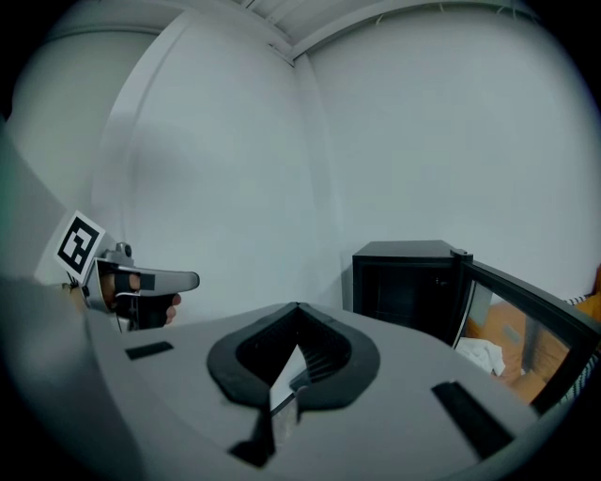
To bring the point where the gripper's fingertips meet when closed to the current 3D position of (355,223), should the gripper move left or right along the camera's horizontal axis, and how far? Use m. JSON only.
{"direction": "right", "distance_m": 0.339}

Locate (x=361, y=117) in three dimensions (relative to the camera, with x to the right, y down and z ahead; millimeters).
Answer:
(370, -705, 669)

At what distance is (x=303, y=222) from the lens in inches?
32.75

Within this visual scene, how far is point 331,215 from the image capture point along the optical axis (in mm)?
836

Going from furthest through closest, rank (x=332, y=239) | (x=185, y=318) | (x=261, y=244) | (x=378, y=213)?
(x=332, y=239)
(x=378, y=213)
(x=261, y=244)
(x=185, y=318)

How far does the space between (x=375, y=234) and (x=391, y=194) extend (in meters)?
0.232

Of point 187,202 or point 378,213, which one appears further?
point 378,213

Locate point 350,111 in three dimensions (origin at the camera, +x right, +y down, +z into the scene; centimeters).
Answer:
(32.2, -78.0, 69.6)

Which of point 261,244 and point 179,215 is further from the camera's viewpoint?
point 261,244

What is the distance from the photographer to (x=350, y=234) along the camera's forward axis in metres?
0.836

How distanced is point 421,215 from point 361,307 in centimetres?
53.5

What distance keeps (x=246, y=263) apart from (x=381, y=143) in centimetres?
91.2

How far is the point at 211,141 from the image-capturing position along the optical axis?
43.2cm

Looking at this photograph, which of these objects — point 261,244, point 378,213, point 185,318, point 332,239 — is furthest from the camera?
point 332,239

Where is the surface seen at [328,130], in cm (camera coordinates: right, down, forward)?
(19.1, -69.9, 80.8)

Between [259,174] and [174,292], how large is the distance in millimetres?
590

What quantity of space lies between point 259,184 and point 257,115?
0.394 metres

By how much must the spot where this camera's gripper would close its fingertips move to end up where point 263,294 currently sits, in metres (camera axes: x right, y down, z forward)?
(-0.156, 0.215, 0.494)

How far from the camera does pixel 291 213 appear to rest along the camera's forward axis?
75.8 centimetres

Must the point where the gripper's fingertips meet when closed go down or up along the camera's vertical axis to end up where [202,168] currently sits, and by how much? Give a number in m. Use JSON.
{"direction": "up", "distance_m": 0.287}

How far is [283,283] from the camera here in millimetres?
691

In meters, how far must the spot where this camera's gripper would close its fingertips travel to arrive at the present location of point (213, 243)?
0.451

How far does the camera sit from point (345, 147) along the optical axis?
2.530 ft

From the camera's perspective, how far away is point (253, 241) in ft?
1.888

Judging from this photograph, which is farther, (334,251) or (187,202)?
(334,251)

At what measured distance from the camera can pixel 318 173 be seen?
85.4 cm

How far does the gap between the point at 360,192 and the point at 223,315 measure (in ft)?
2.928
